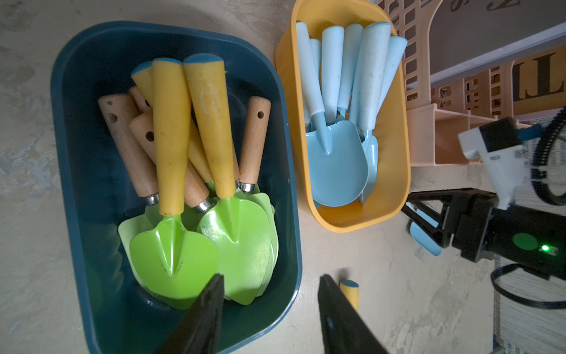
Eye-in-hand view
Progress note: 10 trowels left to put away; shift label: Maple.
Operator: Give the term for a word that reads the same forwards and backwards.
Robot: A palindrome
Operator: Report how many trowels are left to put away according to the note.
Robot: There are 10 trowels left to put away.
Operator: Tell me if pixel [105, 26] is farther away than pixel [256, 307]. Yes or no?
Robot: No
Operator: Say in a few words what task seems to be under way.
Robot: Sorting hand trowels into bins
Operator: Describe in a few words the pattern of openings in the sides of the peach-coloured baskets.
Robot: Rows of slots
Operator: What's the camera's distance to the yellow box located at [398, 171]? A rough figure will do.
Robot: About 26 cm
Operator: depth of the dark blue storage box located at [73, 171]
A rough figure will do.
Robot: About 13 cm
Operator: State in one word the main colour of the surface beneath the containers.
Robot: Grey
